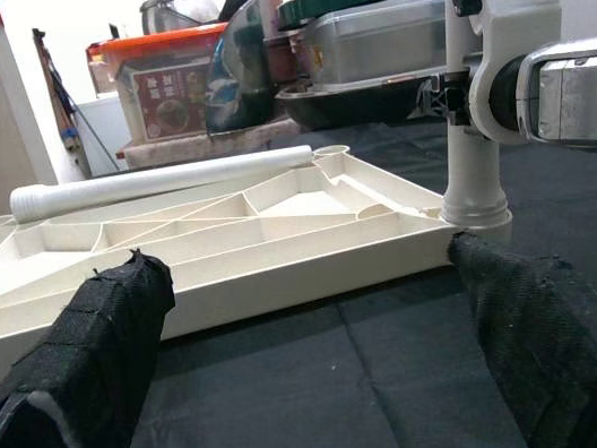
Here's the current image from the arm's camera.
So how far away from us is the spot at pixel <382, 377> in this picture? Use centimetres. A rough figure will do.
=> roughly 23 cm
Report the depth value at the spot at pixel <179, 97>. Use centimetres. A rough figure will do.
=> roughly 118 cm
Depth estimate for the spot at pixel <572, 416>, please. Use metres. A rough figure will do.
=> roughly 0.07 m
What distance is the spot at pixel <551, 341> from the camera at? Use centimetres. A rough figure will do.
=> roughly 7 cm
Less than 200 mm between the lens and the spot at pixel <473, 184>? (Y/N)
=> N
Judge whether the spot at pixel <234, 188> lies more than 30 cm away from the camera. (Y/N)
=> Y
